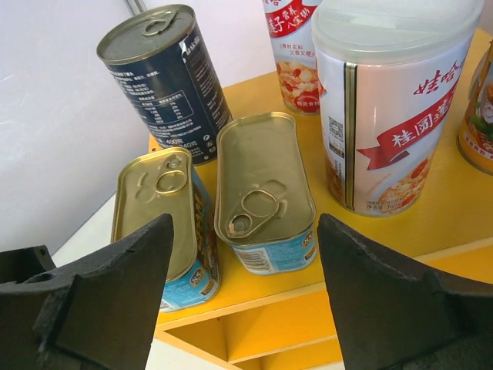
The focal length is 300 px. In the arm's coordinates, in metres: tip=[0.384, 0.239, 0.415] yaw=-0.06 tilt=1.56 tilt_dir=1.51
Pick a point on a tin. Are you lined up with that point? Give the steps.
Tin: at (155, 54)
Spot straight below the gripper: (252, 233)
Error right in the image ≈ -0.048 m
Error up in the image ≈ 0.105 m
Image right, in the arm's axes = (cos(yaw), sin(yaw)) = (cos(-0.06), sin(-0.06)) = (0.998, -0.060)
Image up, in the arm's axes = (-sin(yaw), cos(yaw)) = (0.060, 0.998)
Move = error right × image right + error up × image up = -0.048 × (0.998, -0.060) + 0.105 × (0.060, 0.998) = (-0.042, 0.108) m
New position = tip + move = (0.384, 0.239) + (-0.042, 0.108) = (0.342, 0.347) m
Length of the move = √((-0.042)² + 0.108²) = 0.116 m
Lined up (within 0.02 m)? 0.116 ≥ 0.02, so no
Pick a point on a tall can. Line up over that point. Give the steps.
Tall can: at (390, 58)
Spot straight below the gripper: (252, 233)
Error right in the image ≈ 0.071 m
Error up in the image ≈ 0.028 m
Image right, in the arm's axes = (cos(yaw), sin(yaw)) = (cos(-0.06), sin(-0.06)) = (0.998, -0.060)
Image up, in the arm's axes = (-sin(yaw), cos(yaw)) = (0.060, 0.998)
Move = error right × image right + error up × image up = 0.071 × (0.998, -0.060) + 0.028 × (0.060, 0.998) = (0.073, 0.024) m
New position = tip + move = (0.384, 0.239) + (0.073, 0.024) = (0.457, 0.263) m
Length of the move = √(0.073² + 0.024²) = 0.077 m
Lined up already (within 0.02 m)? 0.077 ≥ 0.02, so no
